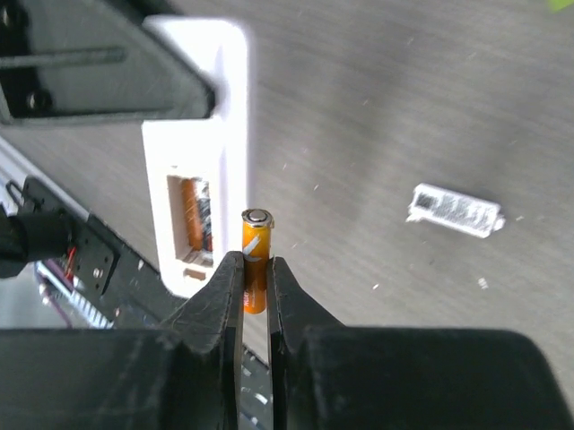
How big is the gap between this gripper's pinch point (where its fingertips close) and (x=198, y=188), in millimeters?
42

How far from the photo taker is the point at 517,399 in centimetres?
3.1

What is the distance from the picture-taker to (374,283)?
12.51 inches

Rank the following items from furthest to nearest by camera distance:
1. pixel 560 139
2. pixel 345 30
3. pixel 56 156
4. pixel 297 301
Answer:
1. pixel 56 156
2. pixel 345 30
3. pixel 560 139
4. pixel 297 301

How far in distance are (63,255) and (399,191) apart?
1.350ft

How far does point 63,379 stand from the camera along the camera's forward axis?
0.030 meters

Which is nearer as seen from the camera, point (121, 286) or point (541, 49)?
point (541, 49)

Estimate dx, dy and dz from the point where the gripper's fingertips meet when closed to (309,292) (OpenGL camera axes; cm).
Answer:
(3.1, -5.1, -19.5)

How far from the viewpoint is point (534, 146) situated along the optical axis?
26.2cm

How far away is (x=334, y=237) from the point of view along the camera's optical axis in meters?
0.329

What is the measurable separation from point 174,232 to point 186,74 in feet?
0.239

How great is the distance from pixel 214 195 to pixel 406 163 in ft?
0.608

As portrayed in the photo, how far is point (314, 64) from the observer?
324 millimetres

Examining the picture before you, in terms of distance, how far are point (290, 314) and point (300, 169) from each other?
261mm

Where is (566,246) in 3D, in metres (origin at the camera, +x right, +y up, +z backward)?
(0.180, -0.021, -0.259)

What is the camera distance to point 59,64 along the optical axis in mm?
142

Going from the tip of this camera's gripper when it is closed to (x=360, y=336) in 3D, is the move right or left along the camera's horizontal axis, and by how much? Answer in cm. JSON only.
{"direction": "right", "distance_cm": 1.8}

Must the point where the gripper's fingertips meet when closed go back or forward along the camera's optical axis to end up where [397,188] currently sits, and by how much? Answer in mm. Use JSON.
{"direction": "forward", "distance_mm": 154}

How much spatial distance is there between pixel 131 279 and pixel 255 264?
1.179 ft

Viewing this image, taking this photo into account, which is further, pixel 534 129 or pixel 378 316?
pixel 378 316

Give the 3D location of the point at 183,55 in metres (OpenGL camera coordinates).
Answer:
(-0.038, 0.058, -0.138)

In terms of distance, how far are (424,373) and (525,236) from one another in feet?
0.916

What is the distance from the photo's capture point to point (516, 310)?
275 mm

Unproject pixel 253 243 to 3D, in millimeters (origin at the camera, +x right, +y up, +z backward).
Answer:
(-12, -10, -131)

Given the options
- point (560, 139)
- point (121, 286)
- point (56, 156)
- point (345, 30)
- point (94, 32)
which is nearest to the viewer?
point (94, 32)

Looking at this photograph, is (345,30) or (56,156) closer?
(345,30)

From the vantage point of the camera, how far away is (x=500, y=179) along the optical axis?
27.2 centimetres
